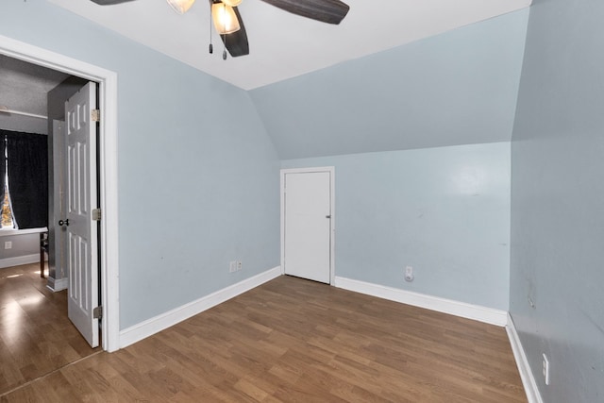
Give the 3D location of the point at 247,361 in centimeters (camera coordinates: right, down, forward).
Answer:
(-40, 118, 182)

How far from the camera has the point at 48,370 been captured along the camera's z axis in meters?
1.69

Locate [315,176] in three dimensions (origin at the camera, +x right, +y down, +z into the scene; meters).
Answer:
(0.19, -0.34, 3.40)

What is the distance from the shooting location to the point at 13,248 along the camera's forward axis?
13.2ft

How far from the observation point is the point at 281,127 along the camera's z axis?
3158 millimetres

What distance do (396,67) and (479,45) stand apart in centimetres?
57

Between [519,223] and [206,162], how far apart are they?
111 inches

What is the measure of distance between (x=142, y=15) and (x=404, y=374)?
301cm

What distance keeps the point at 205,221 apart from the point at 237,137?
1.04 metres

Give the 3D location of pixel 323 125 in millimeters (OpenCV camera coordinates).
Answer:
(247, -879, 2873)

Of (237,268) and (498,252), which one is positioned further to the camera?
(237,268)

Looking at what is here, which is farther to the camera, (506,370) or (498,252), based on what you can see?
(498,252)

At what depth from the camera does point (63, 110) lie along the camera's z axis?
2.79 meters

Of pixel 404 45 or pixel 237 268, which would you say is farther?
pixel 237 268

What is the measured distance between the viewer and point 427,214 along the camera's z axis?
268 centimetres

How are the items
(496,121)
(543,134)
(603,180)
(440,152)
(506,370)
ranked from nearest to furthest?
(603,180)
(543,134)
(506,370)
(496,121)
(440,152)

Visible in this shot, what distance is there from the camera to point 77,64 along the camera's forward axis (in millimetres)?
1666

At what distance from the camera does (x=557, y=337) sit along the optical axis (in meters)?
1.12

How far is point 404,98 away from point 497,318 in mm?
2247

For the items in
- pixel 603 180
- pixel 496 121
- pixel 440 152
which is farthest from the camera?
pixel 440 152

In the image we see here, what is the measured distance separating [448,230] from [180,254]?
2700mm

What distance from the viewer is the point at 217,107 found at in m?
2.61

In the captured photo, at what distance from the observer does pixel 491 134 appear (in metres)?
2.29
